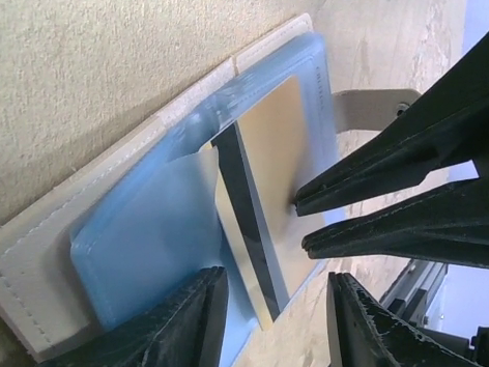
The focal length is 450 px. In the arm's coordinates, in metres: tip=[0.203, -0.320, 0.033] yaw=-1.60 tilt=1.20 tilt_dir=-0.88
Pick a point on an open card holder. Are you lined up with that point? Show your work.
Open card holder: at (39, 285)
Spot straight below the gripper: (238, 271)
Gap right in the image ≈ -0.065 m
Gap up in the image ≈ 0.014 m (measured parallel to the ground, though from here the point appears below the landing spot)
Image right, in the arm's axes = (cos(yaw), sin(yaw)) = (cos(-1.60), sin(-1.60)) = (-0.029, -1.000)
Image up, in the arm's axes = (-sin(yaw), cos(yaw)) = (1.000, -0.029)
Move = gap right · image right + gap up · image up = -0.065 · (-0.029, -1.000) + 0.014 · (1.000, -0.029) = (0.016, 0.065) m
Target = tip + move = (0.203, -0.320) + (0.016, 0.065) = (0.219, -0.255) m
Distance to move = √(0.016² + 0.065²) = 0.067 m
Lined up (within 0.02 m)? 0.067 ≥ 0.02, so no
